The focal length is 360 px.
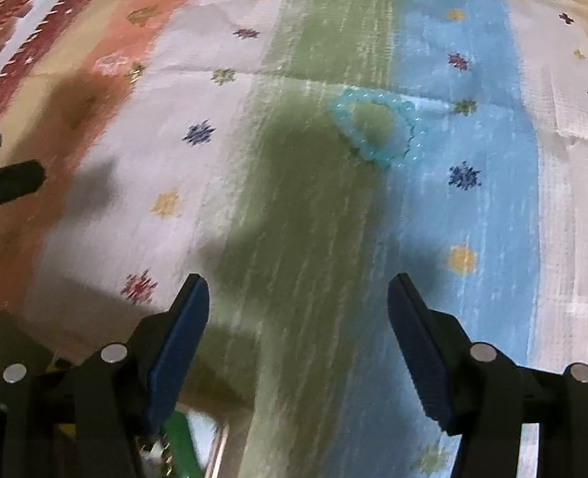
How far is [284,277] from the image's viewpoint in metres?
0.217

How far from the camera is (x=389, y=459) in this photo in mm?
169

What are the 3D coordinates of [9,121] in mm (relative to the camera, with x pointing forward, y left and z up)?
(290, 312, 115)

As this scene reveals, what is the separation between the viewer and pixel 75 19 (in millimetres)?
342

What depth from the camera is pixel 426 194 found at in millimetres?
224

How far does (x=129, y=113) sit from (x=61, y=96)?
0.347ft

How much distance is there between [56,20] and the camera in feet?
1.151

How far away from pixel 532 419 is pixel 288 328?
15.3 centimetres

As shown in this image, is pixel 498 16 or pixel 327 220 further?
pixel 498 16

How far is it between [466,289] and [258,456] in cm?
15.6

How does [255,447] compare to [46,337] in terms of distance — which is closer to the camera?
[255,447]

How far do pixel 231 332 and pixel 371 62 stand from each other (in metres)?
0.229

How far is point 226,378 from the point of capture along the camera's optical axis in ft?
0.658

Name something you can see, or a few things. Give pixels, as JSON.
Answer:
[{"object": "bracelet", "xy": [380, 130]}]

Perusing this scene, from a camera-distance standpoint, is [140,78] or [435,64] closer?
[435,64]

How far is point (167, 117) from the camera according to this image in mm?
265

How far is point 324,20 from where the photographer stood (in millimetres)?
288

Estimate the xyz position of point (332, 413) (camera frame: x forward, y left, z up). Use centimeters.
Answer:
(18.6, -2.1, -9.9)
